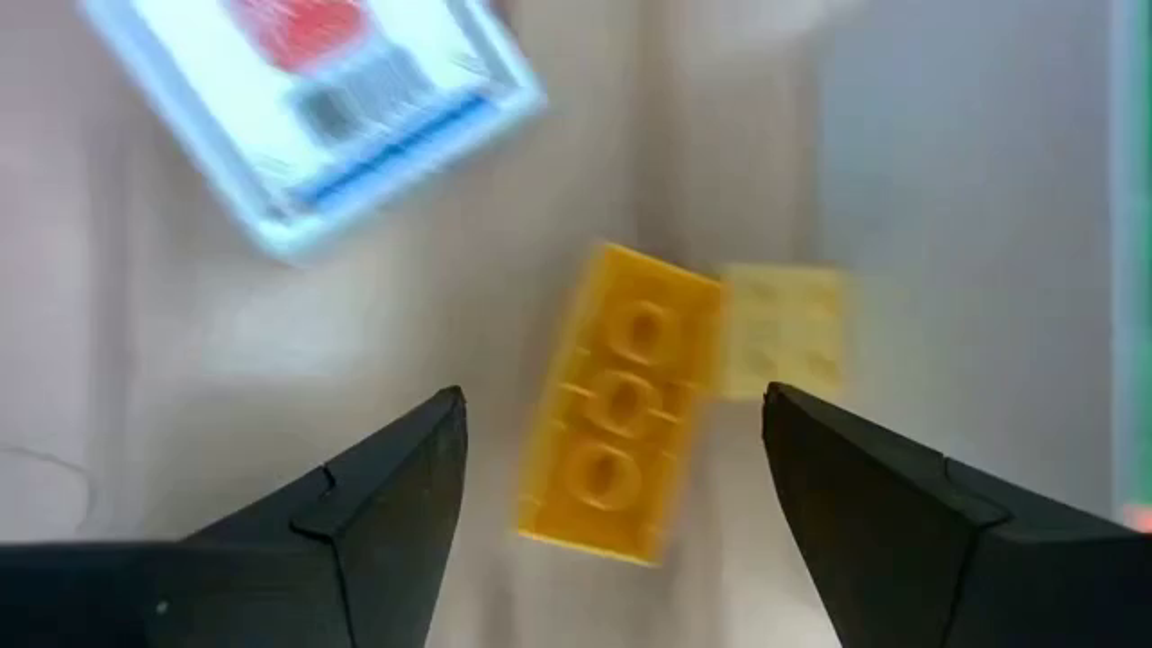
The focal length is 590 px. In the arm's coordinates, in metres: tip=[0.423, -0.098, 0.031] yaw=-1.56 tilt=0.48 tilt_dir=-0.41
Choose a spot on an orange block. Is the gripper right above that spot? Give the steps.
Orange block: at (614, 404)
Going straight down, the gripper lands at: (608, 416)
Error right in the picture ≈ 0.002 m
Error up in the picture ≈ 0.003 m
Picture right, in the arm's axes = (cos(yaw), sin(yaw)) = (cos(-1.56), sin(-1.56)) = (0.011, -1.000)
Picture up, in the arm's axes = (-sin(yaw), cos(yaw)) = (1.000, 0.011)
Move = error right × picture right + error up × picture up = 0.002 × (0.011, -1.000) + 0.003 × (1.000, 0.011) = (0.003, -0.002) m
New position = tip + move = (0.423, -0.098) + (0.003, -0.002) = (0.426, -0.100) m
Distance to move = √(0.003² + (-0.002)²) = 0.004 m
Lined up (within 0.02 m)? 0.004 < 0.02, so yes
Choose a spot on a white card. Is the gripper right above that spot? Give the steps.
White card: at (310, 110)
Going straight down, the gripper lands at: (608, 416)
Error right in the picture ≈ -0.060 m
Error up in the picture ≈ 0.060 m
Picture right, in the arm's axes = (cos(yaw), sin(yaw)) = (cos(-1.56), sin(-1.56)) = (0.011, -1.000)
Picture up, in the arm's axes = (-sin(yaw), cos(yaw)) = (1.000, 0.011)
Move = error right × picture right + error up × picture up = -0.060 × (0.011, -1.000) + 0.060 × (1.000, 0.011) = (0.059, 0.061) m
New position = tip + move = (0.423, -0.098) + (0.059, 0.061) = (0.482, -0.037) m
Distance to move = √(0.059² + 0.061²) = 0.085 m
Lined up (within 0.02 m)? 0.085 ≥ 0.02, so no
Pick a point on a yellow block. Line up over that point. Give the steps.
Yellow block: at (785, 328)
Going straight down, the gripper lands at: (608, 416)
Error right in the picture ≈ 0.043 m
Error up in the picture ≈ 0.020 m
Picture right, in the arm's axes = (cos(yaw), sin(yaw)) = (cos(-1.56), sin(-1.56)) = (0.011, -1.000)
Picture up, in the arm's axes = (-sin(yaw), cos(yaw)) = (1.000, 0.011)
Move = error right × picture right + error up × picture up = 0.043 × (0.011, -1.000) + 0.020 × (1.000, 0.011) = (0.020, -0.043) m
New position = tip + move = (0.423, -0.098) + (0.020, -0.043) = (0.443, -0.141) m
Distance to move = √(0.020² + (-0.043)²) = 0.047 m
Already lined up (within 0.02 m)? 0.047 ≥ 0.02, so no
